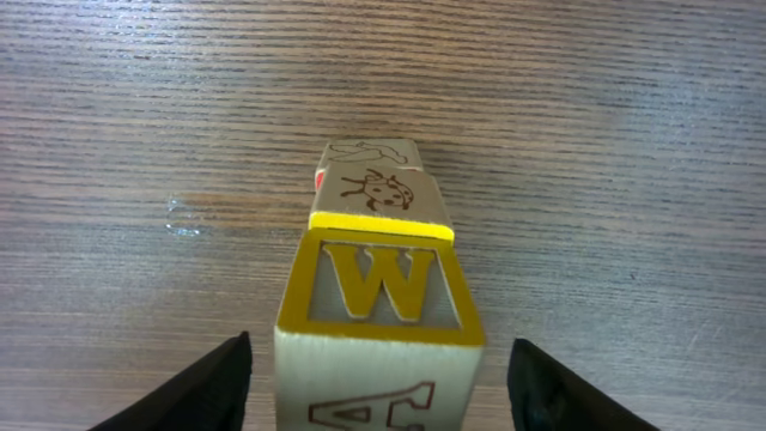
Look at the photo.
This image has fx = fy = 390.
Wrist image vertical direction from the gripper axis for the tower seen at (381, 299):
up
